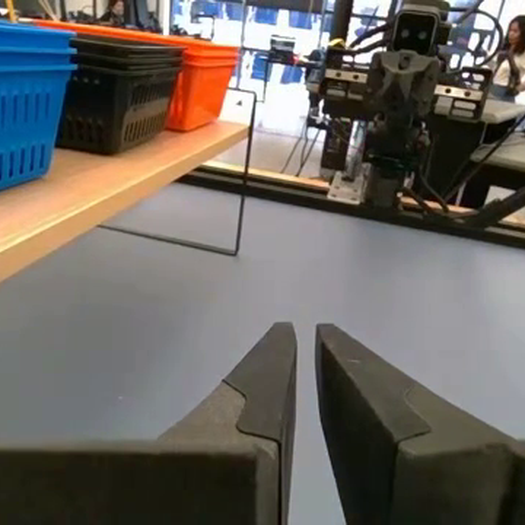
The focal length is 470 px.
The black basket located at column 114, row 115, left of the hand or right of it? left
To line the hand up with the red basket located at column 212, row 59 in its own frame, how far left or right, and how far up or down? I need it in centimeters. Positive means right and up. -4.8, 8.4
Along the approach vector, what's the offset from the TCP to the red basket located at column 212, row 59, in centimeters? 32.8
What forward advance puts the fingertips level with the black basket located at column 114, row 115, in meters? 0.208
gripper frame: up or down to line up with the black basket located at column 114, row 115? up
